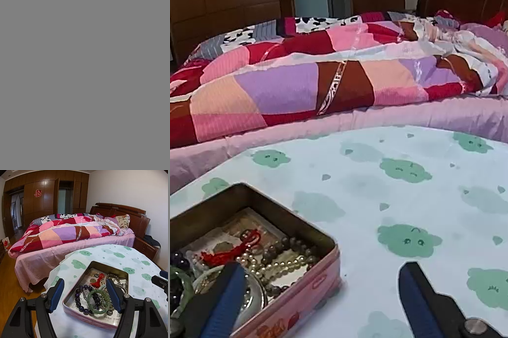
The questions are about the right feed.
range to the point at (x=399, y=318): 0.22 m.
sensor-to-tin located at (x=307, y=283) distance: 0.21 m.
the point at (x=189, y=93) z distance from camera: 0.94 m.
